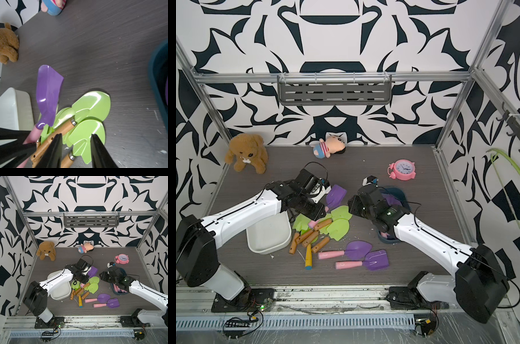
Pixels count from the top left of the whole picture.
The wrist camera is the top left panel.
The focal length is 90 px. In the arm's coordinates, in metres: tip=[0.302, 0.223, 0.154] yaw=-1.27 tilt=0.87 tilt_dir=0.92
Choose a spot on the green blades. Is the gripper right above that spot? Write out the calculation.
Green blades: at (88, 137)
Spot straight below the gripper: (113, 121)
Gap right in the picture ≈ -0.060 m
Gap up in the picture ≈ -0.037 m
Picture right, in the arm's axes = (cos(yaw), sin(yaw)) = (cos(-1.27), sin(-1.27)) = (0.296, -0.955)
Picture up, in the arm's axes = (-sin(yaw), cos(yaw)) = (0.955, 0.296)
Move = gap right × picture right + gap up × picture up = -0.060 × (0.296, -0.955) + (-0.037) × (0.955, 0.296) = (-0.053, 0.046) m
Goal = tip + move = (0.302, 0.223) + (-0.053, 0.046) = (0.249, 0.269) m
Distance to move = √((-0.053)² + 0.046²) = 0.070 m
Lined up (within 0.02 m)? 0.070 ≥ 0.02, so no
